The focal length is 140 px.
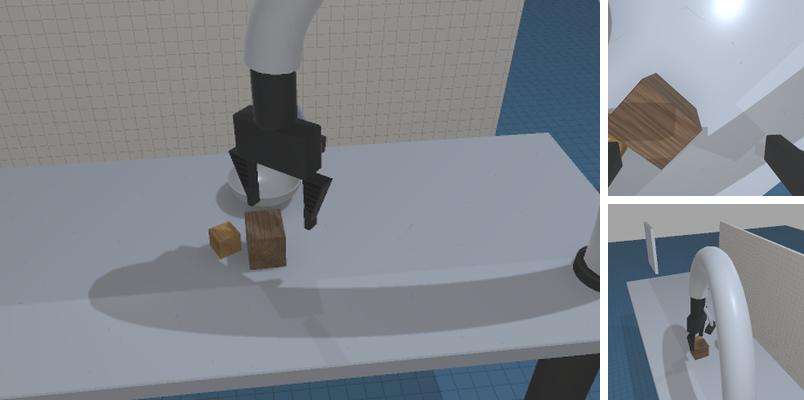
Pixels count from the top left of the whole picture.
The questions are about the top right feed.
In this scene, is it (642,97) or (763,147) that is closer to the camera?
(642,97)

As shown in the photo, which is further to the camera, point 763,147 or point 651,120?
point 763,147

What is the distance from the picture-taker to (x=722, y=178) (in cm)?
21.4

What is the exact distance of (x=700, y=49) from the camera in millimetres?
162

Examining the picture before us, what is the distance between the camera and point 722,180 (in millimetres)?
215

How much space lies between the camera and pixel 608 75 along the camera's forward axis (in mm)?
152

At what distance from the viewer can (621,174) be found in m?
0.19

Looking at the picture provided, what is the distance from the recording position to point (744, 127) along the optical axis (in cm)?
19.7

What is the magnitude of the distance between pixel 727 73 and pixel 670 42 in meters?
0.08

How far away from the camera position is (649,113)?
0.11m

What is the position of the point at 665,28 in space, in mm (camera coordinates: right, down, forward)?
(-45, -76, 150)

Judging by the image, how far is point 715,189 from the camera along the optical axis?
218mm

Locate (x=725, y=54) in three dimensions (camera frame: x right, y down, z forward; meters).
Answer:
(0.022, -0.052, 0.168)

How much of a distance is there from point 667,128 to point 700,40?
0.10 meters

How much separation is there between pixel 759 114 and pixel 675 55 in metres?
0.13

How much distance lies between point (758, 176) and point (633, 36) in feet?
0.84
